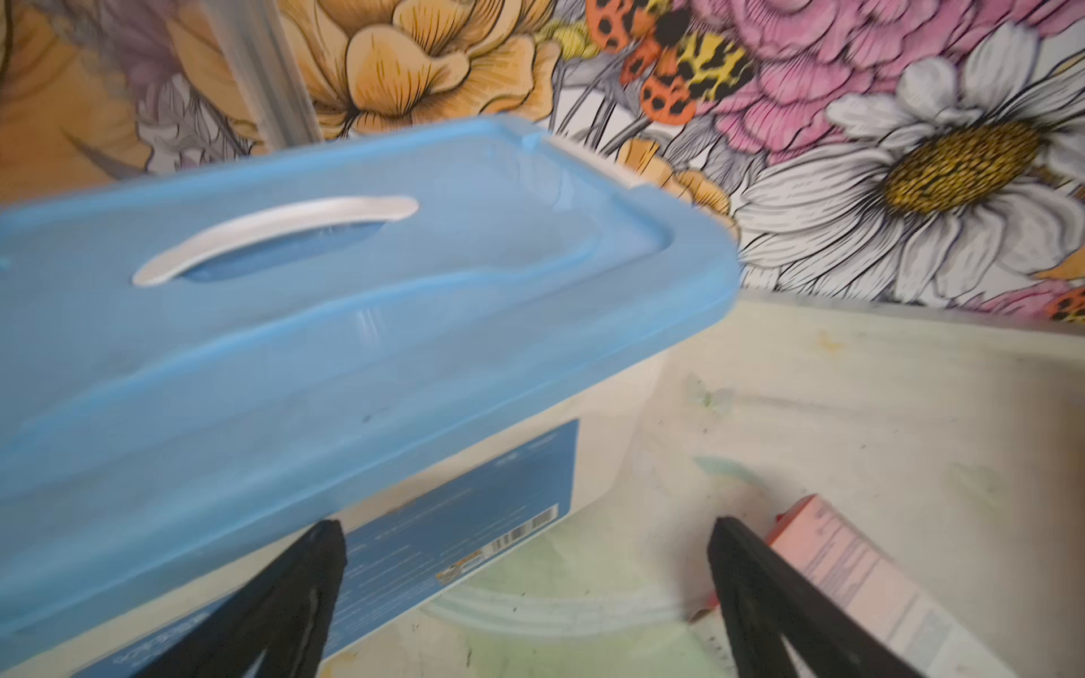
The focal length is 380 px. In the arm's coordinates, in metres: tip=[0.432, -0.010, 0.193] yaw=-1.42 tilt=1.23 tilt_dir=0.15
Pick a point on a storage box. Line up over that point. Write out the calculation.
Storage box: pixel (243, 382)
Spot straight below the gripper: (530, 643)
Error right in the picture ≈ -0.096 m
Error up in the picture ≈ 0.047 m
Picture right, in the arm's axes = (cos(yaw), sin(yaw)) = (cos(-1.42), sin(-1.42)) = (0.150, -0.989)
Picture up, in the arm's axes = (-sin(yaw), cos(yaw)) = (0.989, 0.150)
Move = error right × picture right + error up × picture up = -0.096 × (0.150, -0.989) + 0.047 × (0.989, 0.150) = (0.032, 0.102) m
Target = tip + move = (0.432, -0.010) + (0.032, 0.102) = (0.464, 0.092) m
Length of the move = √(0.032² + 0.102²) = 0.107 m
Lined up already (within 0.02 m)? 0.107 ≥ 0.02, so no
